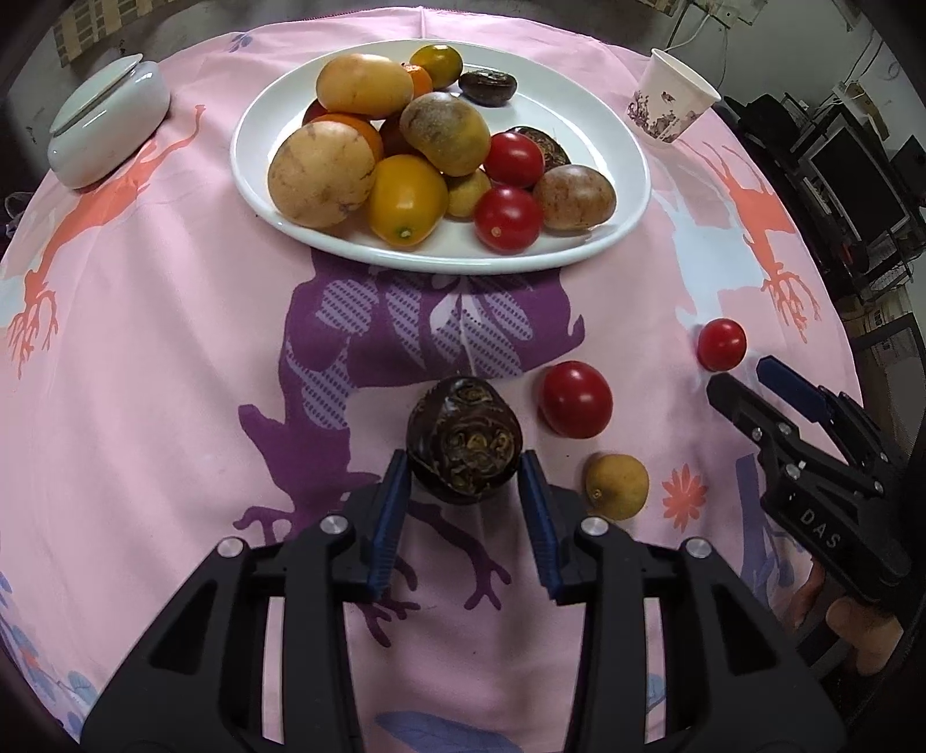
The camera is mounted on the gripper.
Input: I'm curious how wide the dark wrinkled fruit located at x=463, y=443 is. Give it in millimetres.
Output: 39 millimetres.
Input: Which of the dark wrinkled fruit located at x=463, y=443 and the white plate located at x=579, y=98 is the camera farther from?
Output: The white plate.
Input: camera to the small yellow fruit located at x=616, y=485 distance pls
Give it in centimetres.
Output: 13 centimetres.
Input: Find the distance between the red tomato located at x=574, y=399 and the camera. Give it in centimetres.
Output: 13 centimetres.
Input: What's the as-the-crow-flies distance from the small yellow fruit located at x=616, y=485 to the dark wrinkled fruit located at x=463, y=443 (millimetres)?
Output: 66 millimetres.
